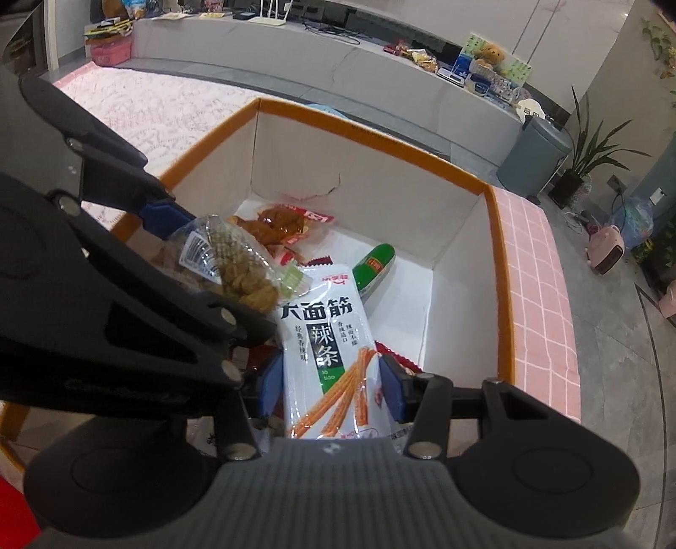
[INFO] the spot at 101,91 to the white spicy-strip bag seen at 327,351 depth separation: 10.1 inches
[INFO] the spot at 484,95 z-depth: 49.8 inches
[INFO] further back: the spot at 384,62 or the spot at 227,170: The spot at 384,62
